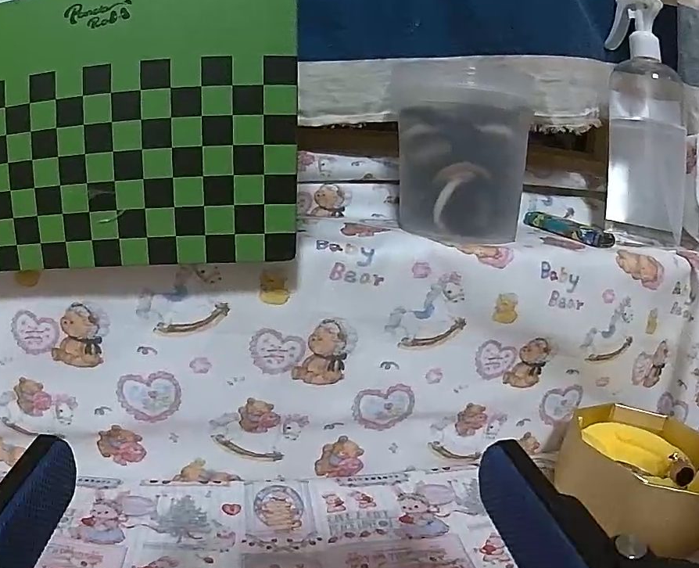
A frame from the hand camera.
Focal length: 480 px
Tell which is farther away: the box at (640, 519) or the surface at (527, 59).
the surface at (527, 59)
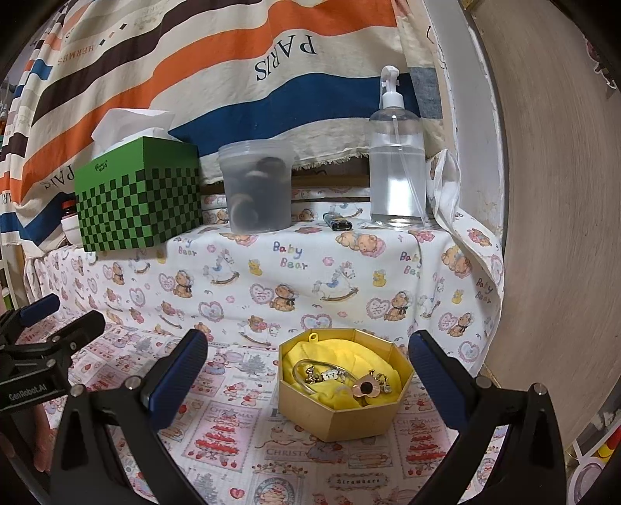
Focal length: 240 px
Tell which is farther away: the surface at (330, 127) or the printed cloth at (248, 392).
the surface at (330, 127)
